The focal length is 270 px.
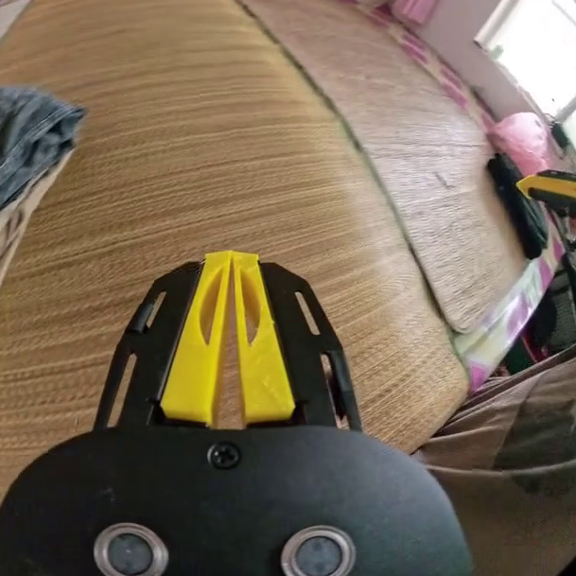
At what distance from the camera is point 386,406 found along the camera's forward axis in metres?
0.470

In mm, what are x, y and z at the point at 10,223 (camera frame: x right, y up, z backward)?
(-454, 93, -274)

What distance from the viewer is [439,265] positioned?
2.045 feet

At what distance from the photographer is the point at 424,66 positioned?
122.5 centimetres

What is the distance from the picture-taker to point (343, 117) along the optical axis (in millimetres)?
674

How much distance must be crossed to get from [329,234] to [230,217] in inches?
7.69

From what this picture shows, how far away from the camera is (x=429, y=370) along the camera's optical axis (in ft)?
1.744

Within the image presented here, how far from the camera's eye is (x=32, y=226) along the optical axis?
1.024ft

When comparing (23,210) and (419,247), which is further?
(419,247)

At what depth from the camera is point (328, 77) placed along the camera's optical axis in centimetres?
73.2

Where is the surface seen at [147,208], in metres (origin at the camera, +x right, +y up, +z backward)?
(-0.240, 0.135, -0.403)

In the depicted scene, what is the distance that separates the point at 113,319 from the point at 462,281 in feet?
2.590

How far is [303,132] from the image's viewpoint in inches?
23.30

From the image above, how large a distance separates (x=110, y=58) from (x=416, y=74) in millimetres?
1476

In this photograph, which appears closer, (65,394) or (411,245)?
(65,394)

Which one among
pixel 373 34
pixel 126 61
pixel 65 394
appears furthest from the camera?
pixel 373 34

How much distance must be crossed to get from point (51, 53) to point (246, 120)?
0.717 meters

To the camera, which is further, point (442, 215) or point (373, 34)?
point (373, 34)

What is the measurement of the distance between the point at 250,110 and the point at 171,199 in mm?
330

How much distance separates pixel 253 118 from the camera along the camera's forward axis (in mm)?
550

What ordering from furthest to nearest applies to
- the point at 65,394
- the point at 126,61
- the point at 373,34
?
1. the point at 373,34
2. the point at 126,61
3. the point at 65,394

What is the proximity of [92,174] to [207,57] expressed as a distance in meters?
0.530

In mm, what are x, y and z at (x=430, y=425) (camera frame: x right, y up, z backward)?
(312, -293, -500)
